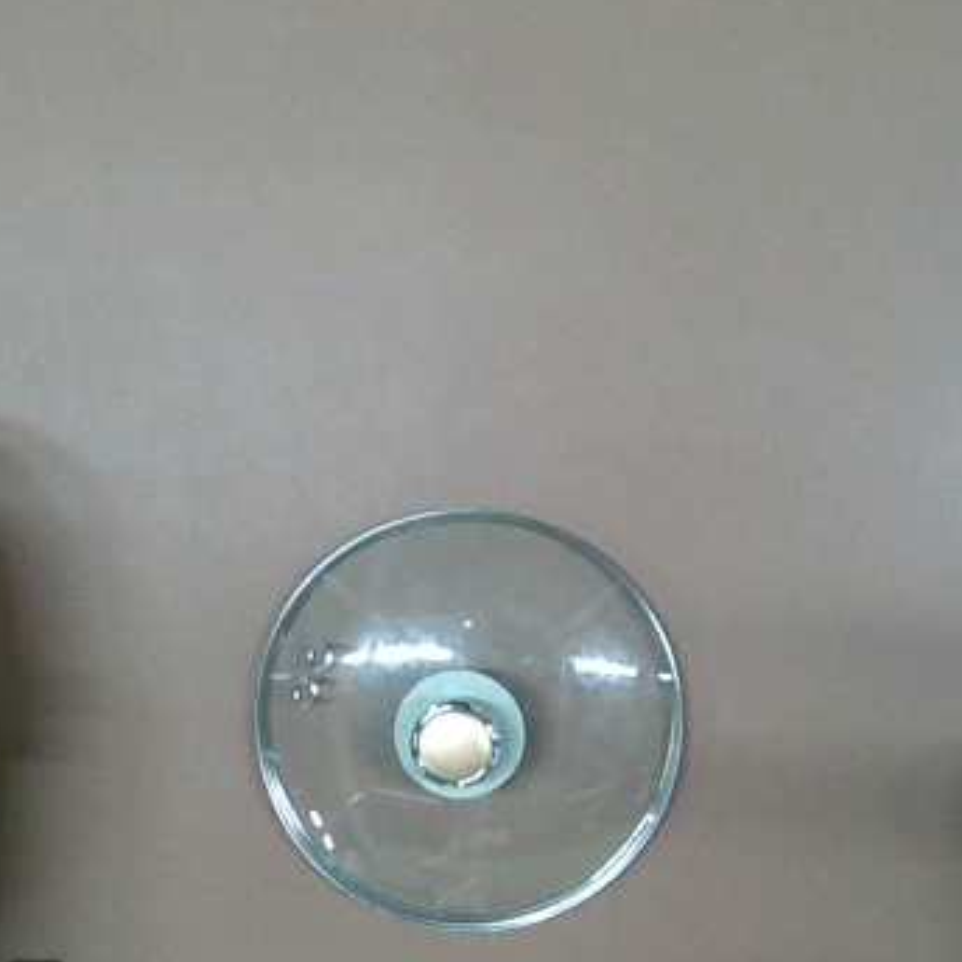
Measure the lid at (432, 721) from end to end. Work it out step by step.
Real span ≈ 23.9 cm
Endpoints: (258, 721), (680, 721)
Span in pixels = 680 - 258 = 422 px
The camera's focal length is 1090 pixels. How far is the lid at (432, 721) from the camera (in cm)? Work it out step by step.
Distance = focal length * real span / span in pixels = 1090 * 23.9 / 422 = 61.7 cm
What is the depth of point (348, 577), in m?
0.610
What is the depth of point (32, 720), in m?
0.632
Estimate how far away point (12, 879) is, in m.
0.643
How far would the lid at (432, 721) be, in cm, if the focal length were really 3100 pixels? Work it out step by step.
Distance = focal length * real span / span in pixels = 3100 * 23.9 / 422 = 175.6 cm
